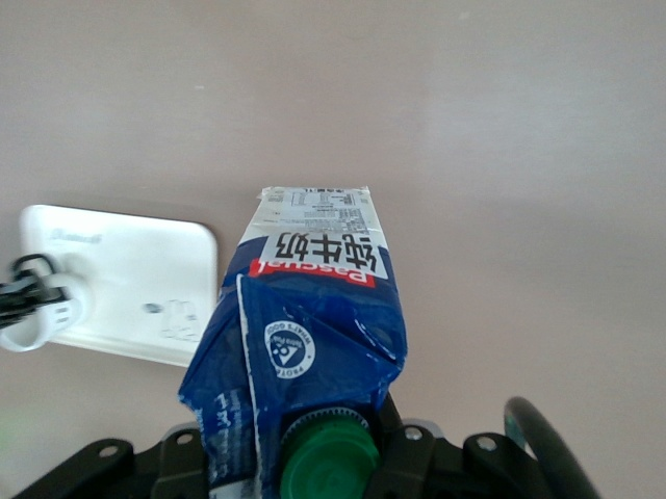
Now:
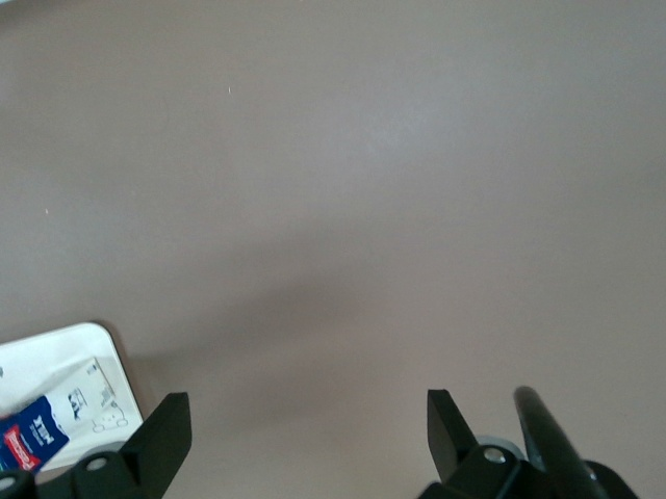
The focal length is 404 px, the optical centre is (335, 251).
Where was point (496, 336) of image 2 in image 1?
[645, 423]
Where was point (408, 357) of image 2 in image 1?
[527, 401]
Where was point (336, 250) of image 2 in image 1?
[504, 252]
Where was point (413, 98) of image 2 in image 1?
out of view
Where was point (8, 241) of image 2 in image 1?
[149, 106]
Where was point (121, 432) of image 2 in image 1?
[187, 347]
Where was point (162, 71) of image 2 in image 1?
out of view
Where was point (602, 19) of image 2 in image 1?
out of view
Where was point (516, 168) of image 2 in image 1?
out of view
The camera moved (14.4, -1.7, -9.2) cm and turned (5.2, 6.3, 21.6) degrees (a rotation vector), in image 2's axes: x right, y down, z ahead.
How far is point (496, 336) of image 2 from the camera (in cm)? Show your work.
Same point in image 1: (645, 423)
Lens distortion: small
Without the rotation = (645, 423) rotated by (-5.2, -6.3, -21.6) degrees = (632, 337)
Parallax in x = 632 - 496 = 136 px
Pixels from centre = 632 - 335 = 297 px
Depth = (focal length · move right - pixels from centre · move ahead) / parallax = (404 · 14.4 - 297 · (-9.2)) / 136 = (5817.6 - (-2732.4)) / 136 = 8550 / 136 = 62.9 cm
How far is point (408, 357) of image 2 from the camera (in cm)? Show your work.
Same point in image 1: (527, 401)
Lens distortion: small
Without the rotation = (527, 401) rotated by (-5.2, -6.3, -21.6) degrees = (527, 362)
Parallax in x = 527 - 408 = 119 px
Pixels from centre = 527 - 335 = 192 px
Depth = (focal length · move right - pixels from centre · move ahead) / parallax = (404 · 14.4 - 192 · (-9.2)) / 119 = (5817.6 - (-1766.4)) / 119 = 7584 / 119 = 63.7 cm
